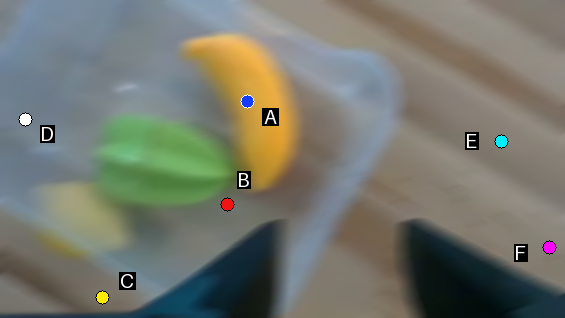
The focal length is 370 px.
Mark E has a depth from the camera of 0.231 metres.
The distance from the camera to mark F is 0.226 metres.
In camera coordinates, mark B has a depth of 0.250 metres.
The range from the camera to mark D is 0.265 metres.
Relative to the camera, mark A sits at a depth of 0.215 metres.
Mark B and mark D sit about 0.150 metres from each other.
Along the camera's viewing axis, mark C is 0.259 metres out.
